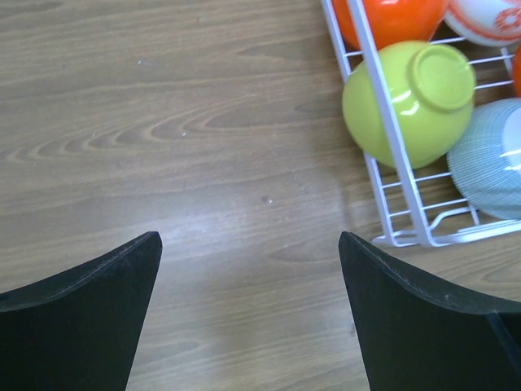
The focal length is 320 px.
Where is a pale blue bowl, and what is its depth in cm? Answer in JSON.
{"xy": [483, 159], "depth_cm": 26.5}
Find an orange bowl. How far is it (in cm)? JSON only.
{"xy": [396, 20], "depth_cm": 27.7}
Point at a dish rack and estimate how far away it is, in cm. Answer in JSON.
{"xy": [420, 231], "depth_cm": 22.3}
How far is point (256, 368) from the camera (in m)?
0.297
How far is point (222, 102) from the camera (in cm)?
33.7
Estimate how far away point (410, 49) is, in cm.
24.4
